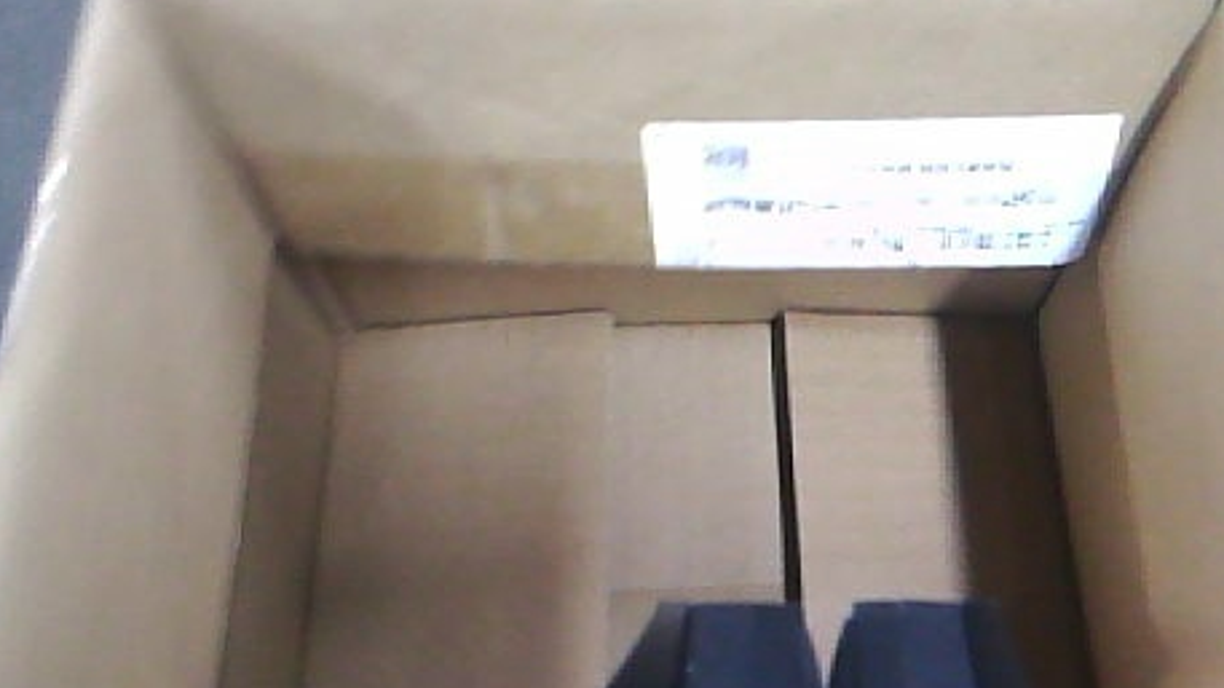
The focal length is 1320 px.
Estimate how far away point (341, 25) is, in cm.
24.0
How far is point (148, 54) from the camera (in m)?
0.236
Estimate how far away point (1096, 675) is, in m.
0.321
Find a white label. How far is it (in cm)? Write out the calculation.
Pixel: (882, 194)
Endpoints: (650, 199), (1108, 190)
Size in the image = sqrt((1108 - 650)^2 + (199 - 190)^2) = 458 px
True size ≈ 10.2 cm
Distance from the camera = focal length * true size / size in the image = 1320 * 10.2 / 458 = 29.4 cm
